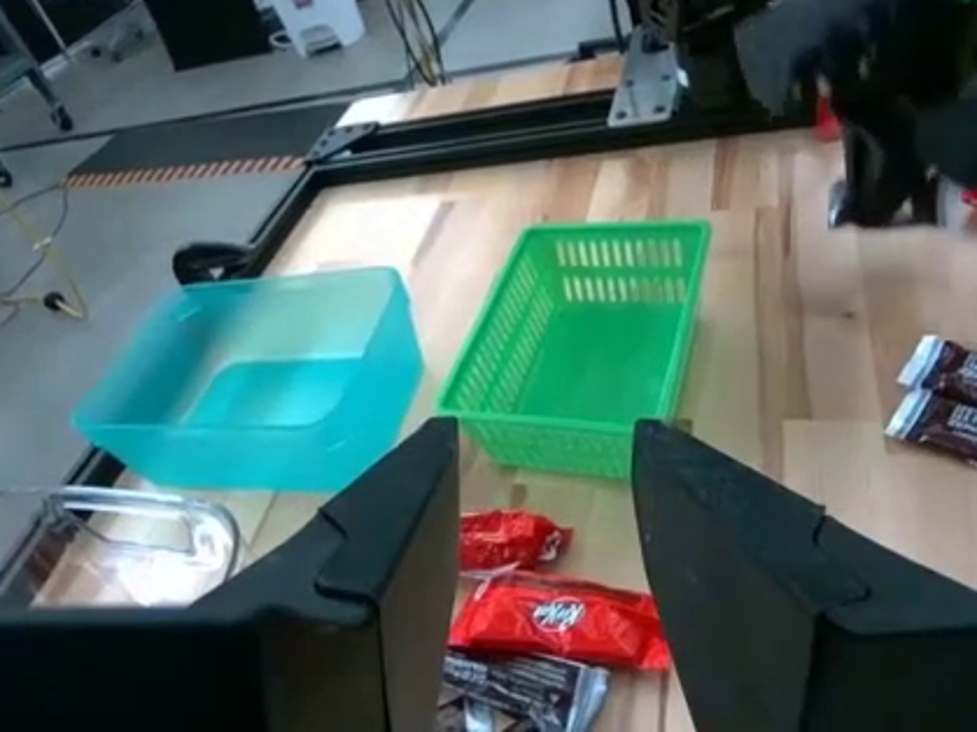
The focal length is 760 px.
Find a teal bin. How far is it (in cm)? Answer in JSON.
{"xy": [252, 395], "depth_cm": 51.0}
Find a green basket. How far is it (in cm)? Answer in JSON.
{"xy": [570, 369], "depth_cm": 43.8}
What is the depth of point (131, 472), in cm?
48.6
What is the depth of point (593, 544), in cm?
35.2
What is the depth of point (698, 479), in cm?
8.4
